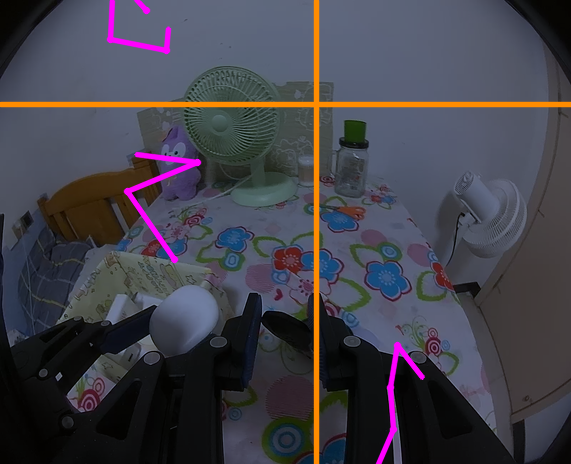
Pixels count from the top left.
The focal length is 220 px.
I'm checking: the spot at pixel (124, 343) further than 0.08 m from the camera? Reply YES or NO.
YES
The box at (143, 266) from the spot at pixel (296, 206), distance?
approximately 0.348 m
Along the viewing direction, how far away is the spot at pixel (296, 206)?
approximately 0.498 m
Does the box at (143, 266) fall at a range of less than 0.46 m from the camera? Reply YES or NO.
YES
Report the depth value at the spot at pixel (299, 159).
approximately 0.546 m
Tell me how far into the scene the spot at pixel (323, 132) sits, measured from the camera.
approximately 0.552 m
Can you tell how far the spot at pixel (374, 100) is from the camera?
approximately 0.475 m
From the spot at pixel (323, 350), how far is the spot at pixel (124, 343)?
approximately 0.126 m
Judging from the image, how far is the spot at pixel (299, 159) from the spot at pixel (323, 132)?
approximately 0.116 m
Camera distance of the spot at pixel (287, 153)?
approximately 0.599 m
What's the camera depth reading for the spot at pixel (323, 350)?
approximately 0.076 m
